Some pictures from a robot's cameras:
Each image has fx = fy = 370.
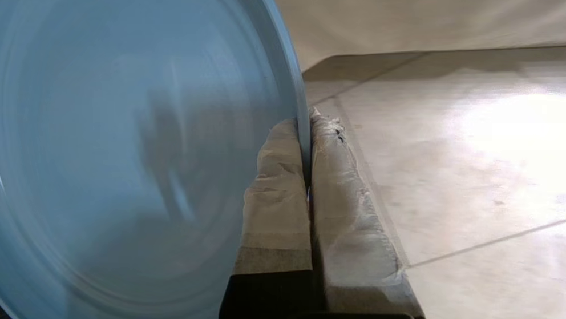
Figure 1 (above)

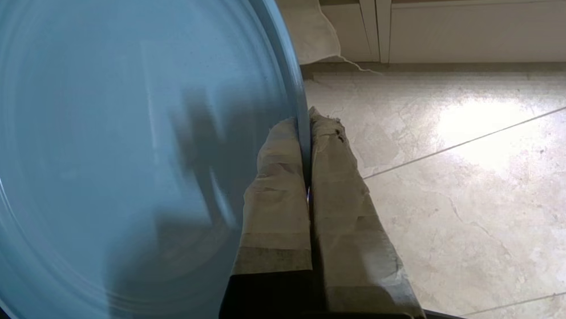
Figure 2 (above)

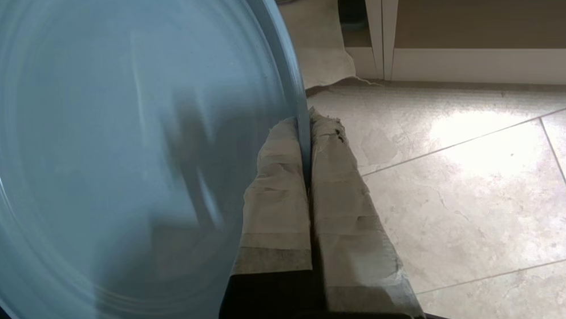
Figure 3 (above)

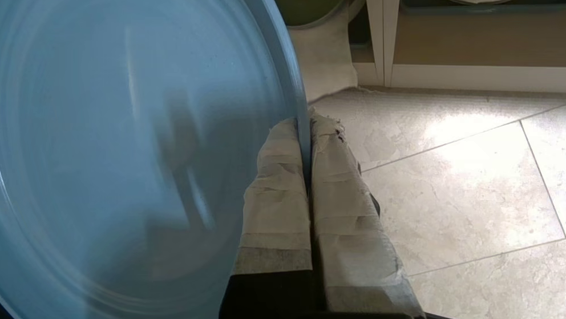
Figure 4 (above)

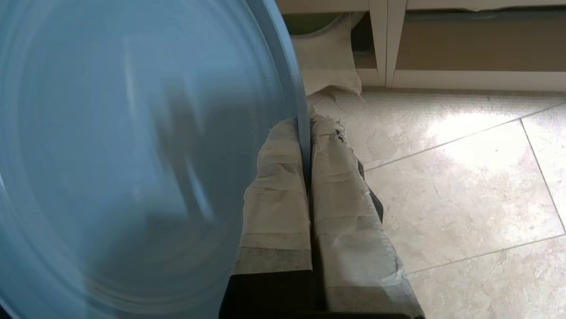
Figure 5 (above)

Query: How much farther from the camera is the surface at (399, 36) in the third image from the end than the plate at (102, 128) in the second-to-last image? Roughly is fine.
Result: 14 inches
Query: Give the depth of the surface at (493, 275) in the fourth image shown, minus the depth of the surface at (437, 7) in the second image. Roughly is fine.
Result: 25 inches
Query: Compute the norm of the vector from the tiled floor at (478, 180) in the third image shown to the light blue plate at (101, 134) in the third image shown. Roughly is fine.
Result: 36 inches
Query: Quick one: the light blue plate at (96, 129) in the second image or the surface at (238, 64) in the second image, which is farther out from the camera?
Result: the light blue plate at (96, 129) in the second image
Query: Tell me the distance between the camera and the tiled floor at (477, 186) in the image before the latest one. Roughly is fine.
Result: 40 inches
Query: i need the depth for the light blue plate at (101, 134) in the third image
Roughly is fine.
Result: 7 inches
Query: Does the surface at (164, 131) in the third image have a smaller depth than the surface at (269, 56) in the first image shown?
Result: no
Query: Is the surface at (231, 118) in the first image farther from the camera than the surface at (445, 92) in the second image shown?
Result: no
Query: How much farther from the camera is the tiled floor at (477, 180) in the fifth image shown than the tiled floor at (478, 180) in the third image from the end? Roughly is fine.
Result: 5 inches
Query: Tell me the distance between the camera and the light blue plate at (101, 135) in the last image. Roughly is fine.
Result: 7 inches
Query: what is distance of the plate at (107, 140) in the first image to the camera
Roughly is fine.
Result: 7 inches
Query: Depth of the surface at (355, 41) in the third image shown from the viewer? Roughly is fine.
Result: 21 inches
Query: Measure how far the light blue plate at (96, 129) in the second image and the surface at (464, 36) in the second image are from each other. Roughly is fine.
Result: 19 inches
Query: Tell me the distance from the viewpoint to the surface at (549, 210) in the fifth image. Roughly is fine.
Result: 39 inches
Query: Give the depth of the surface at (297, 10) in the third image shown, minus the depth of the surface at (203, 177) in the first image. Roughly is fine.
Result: 13 inches
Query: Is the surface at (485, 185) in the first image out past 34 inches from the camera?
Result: no
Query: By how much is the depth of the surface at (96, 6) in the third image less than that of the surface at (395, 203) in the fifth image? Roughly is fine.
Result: 37 inches
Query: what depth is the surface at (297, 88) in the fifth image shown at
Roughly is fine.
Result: 5 inches
